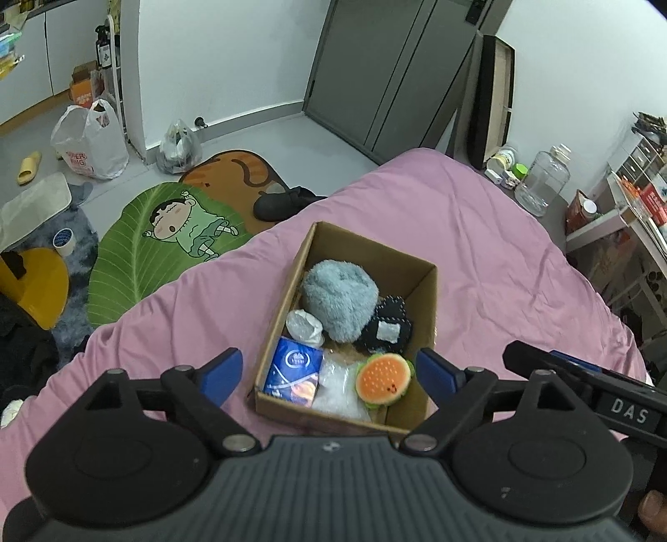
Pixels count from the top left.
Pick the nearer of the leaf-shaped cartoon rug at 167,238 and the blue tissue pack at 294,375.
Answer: blue tissue pack
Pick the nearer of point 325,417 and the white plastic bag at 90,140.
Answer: point 325,417
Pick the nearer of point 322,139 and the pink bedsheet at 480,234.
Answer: pink bedsheet at 480,234
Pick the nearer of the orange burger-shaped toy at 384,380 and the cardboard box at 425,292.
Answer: orange burger-shaped toy
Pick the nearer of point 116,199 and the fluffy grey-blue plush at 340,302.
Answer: fluffy grey-blue plush at 340,302
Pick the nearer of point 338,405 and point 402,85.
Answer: point 338,405
